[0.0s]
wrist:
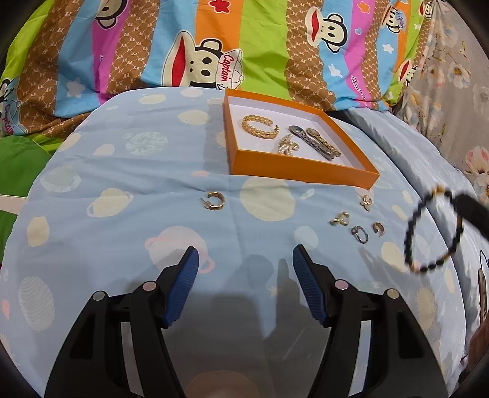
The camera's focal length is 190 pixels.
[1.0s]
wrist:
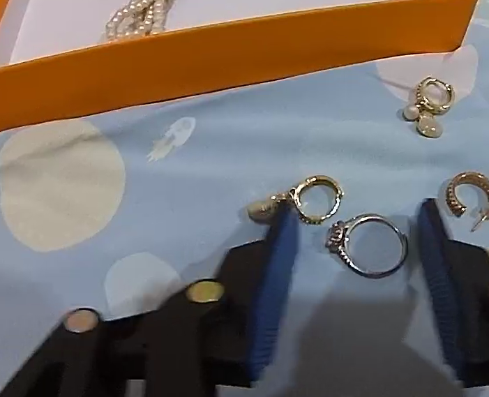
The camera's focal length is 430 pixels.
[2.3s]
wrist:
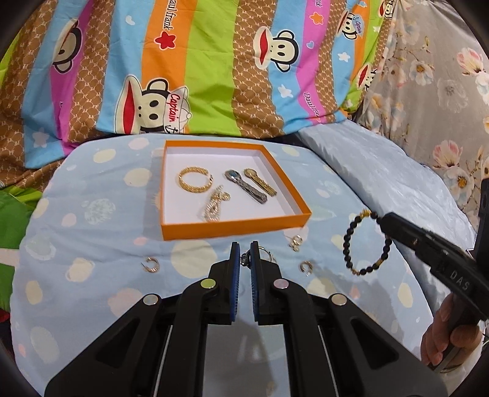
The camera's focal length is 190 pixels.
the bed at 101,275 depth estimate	151 mm
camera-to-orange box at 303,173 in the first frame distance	192 mm
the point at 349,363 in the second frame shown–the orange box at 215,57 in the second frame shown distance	105 mm
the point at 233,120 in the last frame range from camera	528 mm
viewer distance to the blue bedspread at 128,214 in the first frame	133 mm
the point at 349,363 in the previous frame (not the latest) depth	111 mm
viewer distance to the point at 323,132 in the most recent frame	584 mm
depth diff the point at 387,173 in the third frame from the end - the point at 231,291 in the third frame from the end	185 mm
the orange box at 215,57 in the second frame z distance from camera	141 mm
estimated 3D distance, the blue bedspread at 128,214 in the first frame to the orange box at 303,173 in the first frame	172 mm
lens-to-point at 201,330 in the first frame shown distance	93 mm
